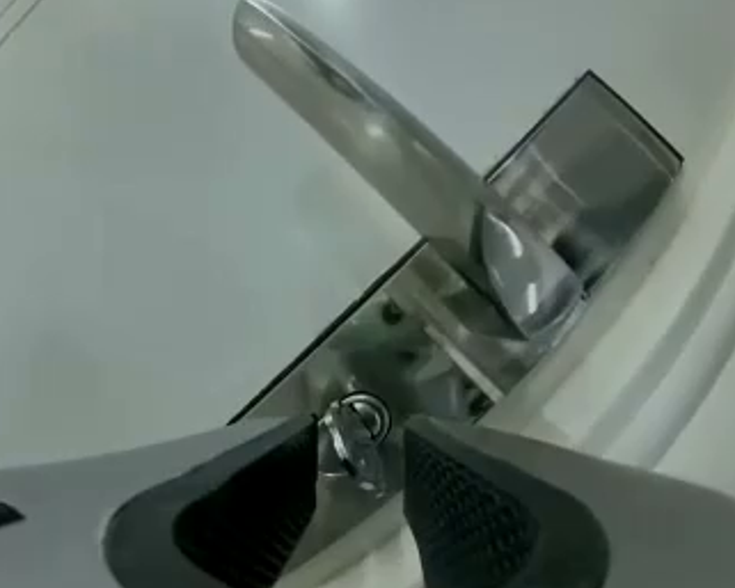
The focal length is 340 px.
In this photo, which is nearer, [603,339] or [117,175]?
[603,339]

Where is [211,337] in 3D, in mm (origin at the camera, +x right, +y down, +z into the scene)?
(-72, 21, 152)

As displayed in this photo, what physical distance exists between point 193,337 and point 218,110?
0.119 m

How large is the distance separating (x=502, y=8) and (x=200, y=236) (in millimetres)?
209

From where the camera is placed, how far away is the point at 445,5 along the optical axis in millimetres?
153

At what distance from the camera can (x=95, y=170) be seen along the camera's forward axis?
0.536 ft

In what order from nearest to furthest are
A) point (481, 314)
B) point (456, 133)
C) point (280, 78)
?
point (280, 78), point (481, 314), point (456, 133)

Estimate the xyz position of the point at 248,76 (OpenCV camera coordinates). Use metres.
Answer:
(-0.065, -0.117, 0.159)

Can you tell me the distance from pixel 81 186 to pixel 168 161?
0.215ft

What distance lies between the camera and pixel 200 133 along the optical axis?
0.159 m

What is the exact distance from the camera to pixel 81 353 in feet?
0.513

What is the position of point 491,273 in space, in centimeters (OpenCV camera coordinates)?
(3.0, -0.5, 8.2)

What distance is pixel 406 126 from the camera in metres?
0.082

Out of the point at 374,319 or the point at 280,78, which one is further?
the point at 374,319

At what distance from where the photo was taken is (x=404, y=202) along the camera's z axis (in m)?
0.088

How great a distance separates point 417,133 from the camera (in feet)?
0.270

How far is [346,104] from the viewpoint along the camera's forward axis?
0.085 metres

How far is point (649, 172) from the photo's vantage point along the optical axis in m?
0.134

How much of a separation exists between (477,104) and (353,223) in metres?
0.085

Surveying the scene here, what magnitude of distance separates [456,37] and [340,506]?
0.232 m

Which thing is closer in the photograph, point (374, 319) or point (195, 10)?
point (374, 319)

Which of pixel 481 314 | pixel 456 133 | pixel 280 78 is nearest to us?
pixel 280 78

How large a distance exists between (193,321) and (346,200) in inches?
3.62
